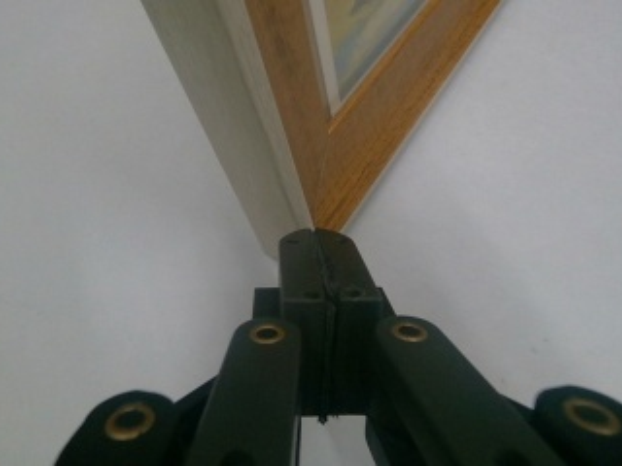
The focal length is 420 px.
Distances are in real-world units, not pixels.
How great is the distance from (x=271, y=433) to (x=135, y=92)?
139 millimetres

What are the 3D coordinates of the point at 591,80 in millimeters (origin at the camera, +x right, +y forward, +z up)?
(110, 175, 60)

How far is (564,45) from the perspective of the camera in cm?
18.3

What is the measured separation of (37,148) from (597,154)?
196mm

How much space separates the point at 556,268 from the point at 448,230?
35 mm

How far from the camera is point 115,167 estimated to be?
0.135 metres

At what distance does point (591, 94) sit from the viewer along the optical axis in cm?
17.2

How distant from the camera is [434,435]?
5.1cm

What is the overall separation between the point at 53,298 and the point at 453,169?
133mm

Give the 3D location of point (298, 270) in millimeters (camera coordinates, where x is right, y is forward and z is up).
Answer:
(-3, 84, -8)

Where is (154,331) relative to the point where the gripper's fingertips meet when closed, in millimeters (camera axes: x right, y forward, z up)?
(-43, 1, -21)

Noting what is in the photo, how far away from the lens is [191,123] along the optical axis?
0.146 meters

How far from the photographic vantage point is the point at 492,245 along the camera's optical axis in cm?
13.8

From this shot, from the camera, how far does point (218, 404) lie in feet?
0.172

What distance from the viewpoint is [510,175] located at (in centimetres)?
15.0

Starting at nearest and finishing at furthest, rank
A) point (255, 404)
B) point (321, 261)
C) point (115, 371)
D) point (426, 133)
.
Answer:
point (255, 404), point (321, 261), point (115, 371), point (426, 133)

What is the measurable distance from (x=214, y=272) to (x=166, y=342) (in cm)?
2.4

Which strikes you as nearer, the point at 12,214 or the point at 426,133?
the point at 12,214

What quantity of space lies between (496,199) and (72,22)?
6.85 inches

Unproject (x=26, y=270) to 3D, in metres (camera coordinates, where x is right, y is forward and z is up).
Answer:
(-0.084, 0.117, -0.011)

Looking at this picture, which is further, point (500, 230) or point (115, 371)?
point (500, 230)

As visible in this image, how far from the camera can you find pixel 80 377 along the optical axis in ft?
0.350

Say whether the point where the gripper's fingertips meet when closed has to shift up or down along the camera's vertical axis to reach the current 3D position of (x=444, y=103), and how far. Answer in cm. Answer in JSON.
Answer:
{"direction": "up", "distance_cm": 5.5}

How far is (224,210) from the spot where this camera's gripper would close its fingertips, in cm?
3.6

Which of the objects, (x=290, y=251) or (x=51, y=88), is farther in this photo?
(x=51, y=88)

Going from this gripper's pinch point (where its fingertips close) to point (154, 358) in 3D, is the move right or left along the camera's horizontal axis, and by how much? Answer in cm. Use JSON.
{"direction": "left", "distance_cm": 4.2}

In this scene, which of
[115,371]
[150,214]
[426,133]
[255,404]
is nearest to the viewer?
[255,404]
